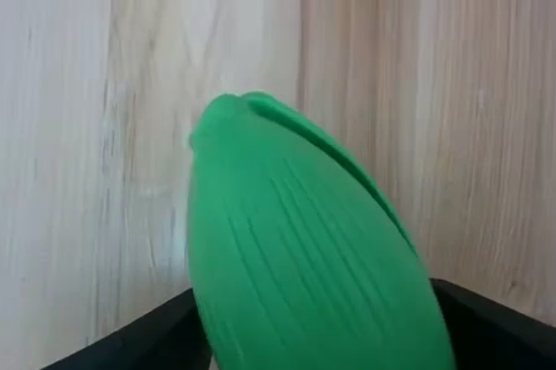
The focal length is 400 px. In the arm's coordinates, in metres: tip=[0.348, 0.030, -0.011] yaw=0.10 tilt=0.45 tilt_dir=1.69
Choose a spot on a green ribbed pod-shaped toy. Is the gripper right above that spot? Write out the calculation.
Green ribbed pod-shaped toy: pixel (307, 272)
Where the gripper would land: (318, 297)
Offset right in the image ~ -0.004 m
Offset up in the image ~ 0.006 m
Image right, in the arm's axes = (cos(yaw), sin(yaw)) = (cos(0.10), sin(0.10)) = (0.995, 0.100)
Image up, in the arm's axes = (-sin(yaw), cos(yaw)) = (-0.100, 0.995)
Move = offset right * image right + offset up * image up = -0.004 * (0.995, 0.100) + 0.006 * (-0.100, 0.995) = (-0.005, 0.006) m
New position = tip + move = (0.348, 0.030) + (-0.005, 0.006) = (0.343, 0.036) m
Distance to move = sqrt((-0.005)**2 + 0.006**2) = 0.008 m
Lined up (within 0.02 m)? 0.008 < 0.02, so yes
